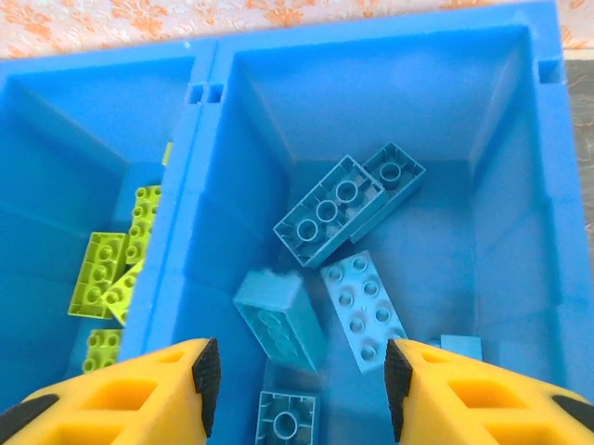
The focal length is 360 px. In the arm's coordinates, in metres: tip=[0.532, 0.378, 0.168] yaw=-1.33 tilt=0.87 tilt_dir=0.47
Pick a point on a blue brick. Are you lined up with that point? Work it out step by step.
Blue brick: pixel (273, 301)
Spot straight below the gripper: (357, 360)
Offset right in the picture ~ -0.034 m
Offset up in the picture ~ 0.027 m
Picture right, in the arm's axes = (cos(yaw), sin(yaw)) = (cos(-1.33), sin(-1.33)) = (0.238, -0.971)
Picture up, in the arm's axes = (-sin(yaw), cos(yaw)) = (0.971, 0.238)
Move = offset right * picture right + offset up * picture up = -0.034 * (0.238, -0.971) + 0.027 * (0.971, 0.238) = (0.018, 0.039) m
Goal = tip + move = (0.532, 0.378) + (0.018, 0.039) = (0.550, 0.417) m
Distance to move = sqrt(0.018**2 + 0.039**2) = 0.043 m
Lined up (within 0.02 m)? 0.043 >= 0.02, so no
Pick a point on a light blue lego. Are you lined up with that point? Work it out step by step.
Light blue lego: pixel (343, 201)
Spot straight below the gripper: (357, 360)
Offset right in the picture ~ -0.001 m
Offset up in the picture ~ 0.089 m
Picture right, in the arm's axes = (cos(yaw), sin(yaw)) = (cos(-1.33), sin(-1.33)) = (0.238, -0.971)
Picture up, in the arm's axes = (-sin(yaw), cos(yaw)) = (0.971, 0.238)
Move = offset right * picture right + offset up * picture up = -0.001 * (0.238, -0.971) + 0.089 * (0.971, 0.238) = (0.086, 0.022) m
Goal = tip + move = (0.532, 0.378) + (0.086, 0.022) = (0.618, 0.400) m
Distance to move = sqrt(0.086**2 + 0.022**2) = 0.089 m
Lined up (within 0.02 m)? 0.089 >= 0.02, so no
